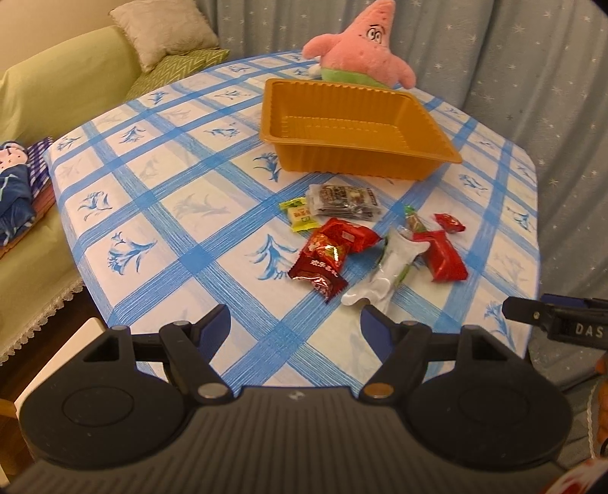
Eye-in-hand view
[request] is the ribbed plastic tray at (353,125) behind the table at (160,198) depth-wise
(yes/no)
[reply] Yes.
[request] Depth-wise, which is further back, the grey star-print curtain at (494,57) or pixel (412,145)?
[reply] The grey star-print curtain at (494,57).
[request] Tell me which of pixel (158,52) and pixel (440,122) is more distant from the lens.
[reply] Pixel (158,52).
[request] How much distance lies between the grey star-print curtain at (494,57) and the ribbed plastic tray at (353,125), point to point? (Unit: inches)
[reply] 22.1 inches.
